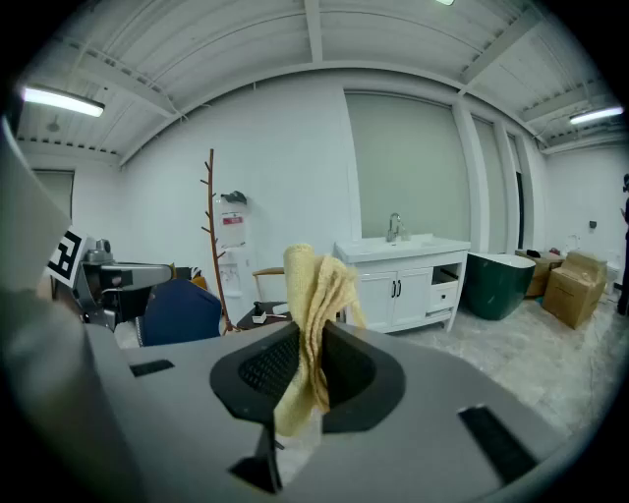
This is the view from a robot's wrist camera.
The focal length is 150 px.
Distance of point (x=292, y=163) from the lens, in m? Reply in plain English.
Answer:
The depth is 1.29 m.
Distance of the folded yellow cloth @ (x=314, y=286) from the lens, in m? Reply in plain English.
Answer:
The depth is 0.10 m.
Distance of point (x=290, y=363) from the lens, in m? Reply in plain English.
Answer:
The depth is 0.08 m.
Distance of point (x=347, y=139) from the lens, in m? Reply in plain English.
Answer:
The depth is 1.22 m.
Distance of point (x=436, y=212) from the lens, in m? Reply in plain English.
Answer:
The depth is 1.39 m.
